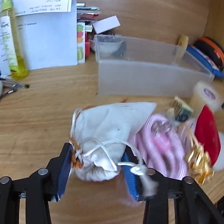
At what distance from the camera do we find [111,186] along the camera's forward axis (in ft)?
0.46

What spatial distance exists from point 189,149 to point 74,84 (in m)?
0.23

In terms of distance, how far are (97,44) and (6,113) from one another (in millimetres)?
218

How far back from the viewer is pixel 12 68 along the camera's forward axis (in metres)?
0.23

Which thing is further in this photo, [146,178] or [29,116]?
[29,116]

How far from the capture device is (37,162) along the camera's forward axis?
0.14 m

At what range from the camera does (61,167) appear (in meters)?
0.08

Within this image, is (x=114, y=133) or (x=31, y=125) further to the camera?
(x=31, y=125)

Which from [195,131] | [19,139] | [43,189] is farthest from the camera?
[19,139]

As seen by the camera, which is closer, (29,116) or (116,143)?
(116,143)

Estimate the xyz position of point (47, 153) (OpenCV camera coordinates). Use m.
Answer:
(-0.083, 0.056, 0.156)

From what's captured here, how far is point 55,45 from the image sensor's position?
27.1 cm

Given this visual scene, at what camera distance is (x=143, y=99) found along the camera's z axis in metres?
0.26

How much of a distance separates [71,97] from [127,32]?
0.33 metres

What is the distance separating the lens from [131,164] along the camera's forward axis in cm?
8.7

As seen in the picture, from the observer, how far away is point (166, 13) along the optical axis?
36.7cm

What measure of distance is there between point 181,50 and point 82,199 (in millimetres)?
422

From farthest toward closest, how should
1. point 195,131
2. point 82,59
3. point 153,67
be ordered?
point 82,59 → point 153,67 → point 195,131

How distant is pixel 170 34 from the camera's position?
43.2 centimetres

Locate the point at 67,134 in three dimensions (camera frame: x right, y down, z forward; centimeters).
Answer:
(-6.3, 3.3, 18.2)

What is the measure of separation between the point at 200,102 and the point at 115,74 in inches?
6.12

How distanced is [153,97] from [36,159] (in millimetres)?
237

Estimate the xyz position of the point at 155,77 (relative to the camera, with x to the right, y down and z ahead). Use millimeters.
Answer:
(79, -62, 226)
